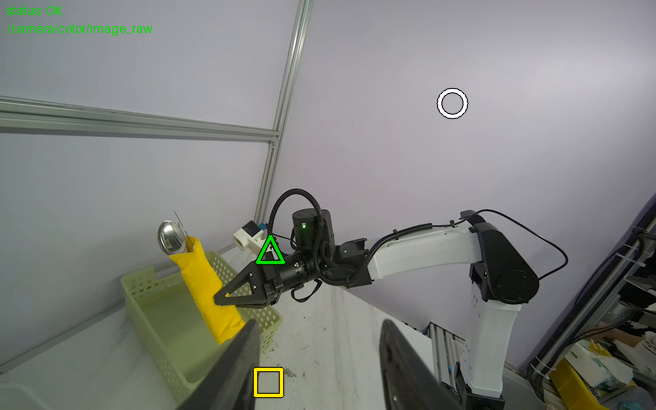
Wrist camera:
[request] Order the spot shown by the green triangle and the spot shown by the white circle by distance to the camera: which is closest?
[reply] The spot shown by the green triangle.
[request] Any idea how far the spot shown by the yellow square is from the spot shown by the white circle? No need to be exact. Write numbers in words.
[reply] Seventy-eight centimetres.
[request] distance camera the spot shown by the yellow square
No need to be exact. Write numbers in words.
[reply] Forty-seven centimetres.
